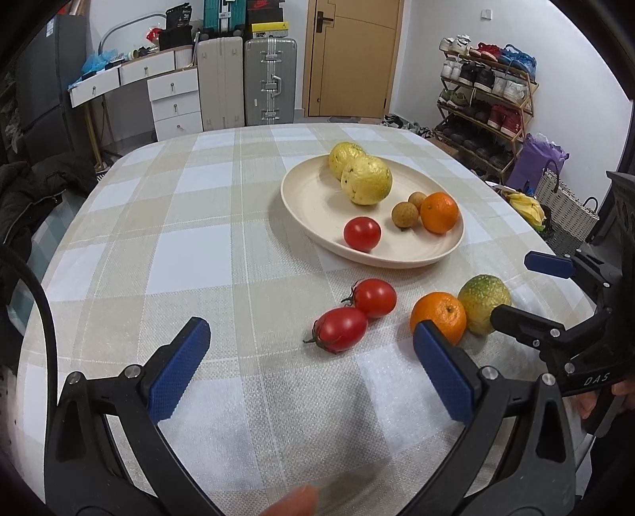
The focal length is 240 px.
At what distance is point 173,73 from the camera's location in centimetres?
122.7

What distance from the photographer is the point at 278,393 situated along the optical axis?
151mm

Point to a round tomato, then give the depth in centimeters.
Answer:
(375,298), 18.5 centimeters

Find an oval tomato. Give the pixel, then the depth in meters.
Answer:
(340, 330), 0.165 meters

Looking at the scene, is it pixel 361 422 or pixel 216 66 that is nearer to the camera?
pixel 361 422

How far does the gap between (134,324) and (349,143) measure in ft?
1.129

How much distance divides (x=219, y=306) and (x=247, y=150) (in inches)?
13.40

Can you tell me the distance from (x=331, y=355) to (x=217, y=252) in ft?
0.509

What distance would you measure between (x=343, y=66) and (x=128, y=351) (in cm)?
290.3

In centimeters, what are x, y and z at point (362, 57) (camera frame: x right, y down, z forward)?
(57.4, -215.1, 207.2)

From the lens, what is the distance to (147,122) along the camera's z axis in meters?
1.666

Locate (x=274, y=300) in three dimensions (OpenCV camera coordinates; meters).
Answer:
(-0.032, 0.044, 0.209)

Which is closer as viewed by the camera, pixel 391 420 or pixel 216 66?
pixel 391 420

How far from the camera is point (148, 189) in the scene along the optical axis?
330 millimetres

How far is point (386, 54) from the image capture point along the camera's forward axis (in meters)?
2.087

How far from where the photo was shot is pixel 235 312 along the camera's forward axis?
7.76 inches

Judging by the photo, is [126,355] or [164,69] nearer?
[126,355]

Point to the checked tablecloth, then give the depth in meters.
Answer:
(191, 254), 0.239 meters

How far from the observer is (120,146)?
1626 millimetres

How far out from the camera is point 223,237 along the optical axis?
26.2cm
